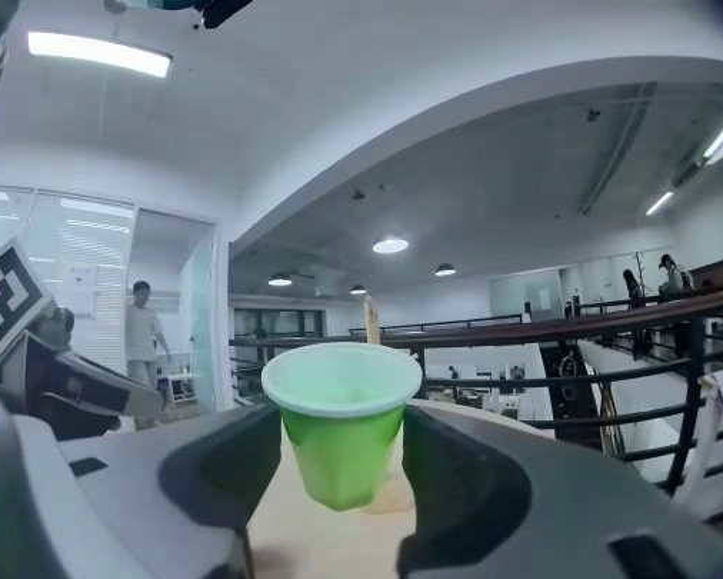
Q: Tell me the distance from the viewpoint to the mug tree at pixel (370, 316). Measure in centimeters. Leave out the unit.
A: 35
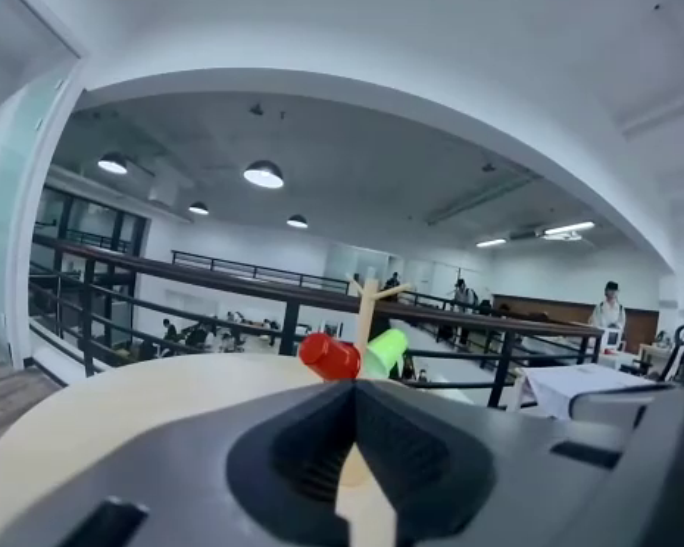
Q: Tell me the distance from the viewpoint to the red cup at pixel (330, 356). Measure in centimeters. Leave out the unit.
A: 29
